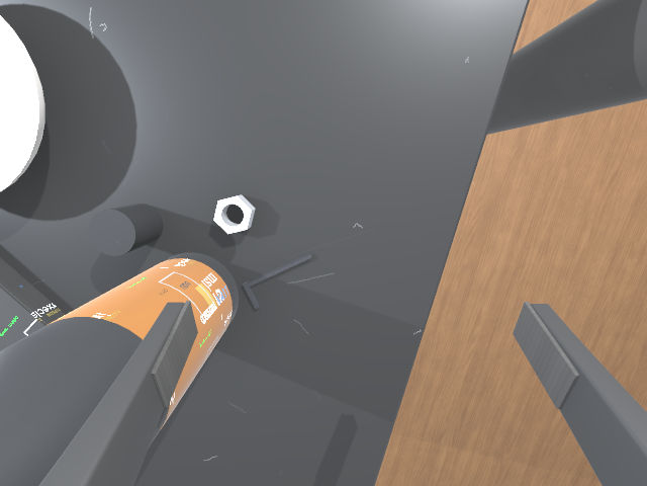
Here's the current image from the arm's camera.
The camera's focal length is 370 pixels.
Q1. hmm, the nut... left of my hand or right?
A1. Left

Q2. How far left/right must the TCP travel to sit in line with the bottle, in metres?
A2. 0.077 m left

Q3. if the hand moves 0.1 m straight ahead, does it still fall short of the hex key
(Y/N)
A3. N

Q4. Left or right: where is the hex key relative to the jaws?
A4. Left

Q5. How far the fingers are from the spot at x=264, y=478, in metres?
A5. 0.191 m

